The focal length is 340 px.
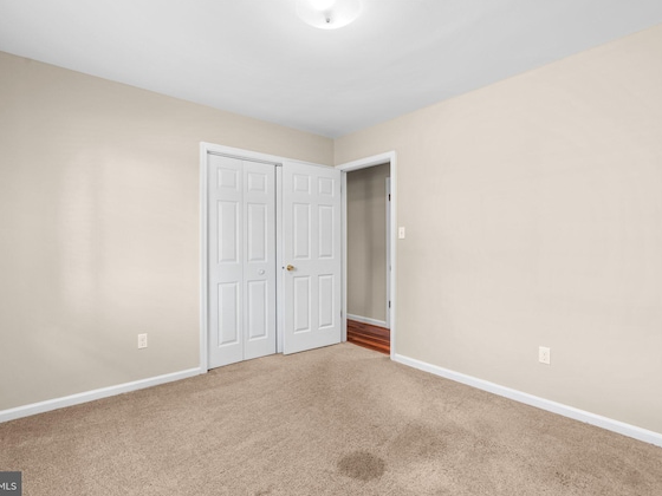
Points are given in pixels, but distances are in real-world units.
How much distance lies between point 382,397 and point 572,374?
134 cm

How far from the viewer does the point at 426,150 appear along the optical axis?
3326 millimetres

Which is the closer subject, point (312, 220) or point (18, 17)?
point (18, 17)

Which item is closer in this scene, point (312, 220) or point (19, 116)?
point (19, 116)

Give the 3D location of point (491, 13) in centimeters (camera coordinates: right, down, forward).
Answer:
(91, -134, 197)

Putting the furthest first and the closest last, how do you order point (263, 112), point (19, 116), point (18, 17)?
point (263, 112) > point (19, 116) > point (18, 17)

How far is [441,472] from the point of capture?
182cm

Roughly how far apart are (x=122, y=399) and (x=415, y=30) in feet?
11.0

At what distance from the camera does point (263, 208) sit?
3.65 m

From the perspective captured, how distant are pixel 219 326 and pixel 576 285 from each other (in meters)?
3.00

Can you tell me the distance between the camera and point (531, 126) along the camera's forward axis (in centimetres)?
264

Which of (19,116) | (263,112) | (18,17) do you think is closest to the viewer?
(18,17)

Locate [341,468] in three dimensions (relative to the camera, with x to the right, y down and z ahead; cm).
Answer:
(5, 118, 183)

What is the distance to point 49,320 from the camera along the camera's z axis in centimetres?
241

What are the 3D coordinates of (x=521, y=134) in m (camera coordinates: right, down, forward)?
(1.47, -0.88, 2.69)

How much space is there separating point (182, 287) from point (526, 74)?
3.33 m

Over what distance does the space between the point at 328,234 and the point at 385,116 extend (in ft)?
4.80

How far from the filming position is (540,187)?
2.60m

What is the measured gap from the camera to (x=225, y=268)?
3377 millimetres

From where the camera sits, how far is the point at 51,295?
241 cm

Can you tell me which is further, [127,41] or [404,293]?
[404,293]

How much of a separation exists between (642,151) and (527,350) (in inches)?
59.9

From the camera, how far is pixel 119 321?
8.92 ft
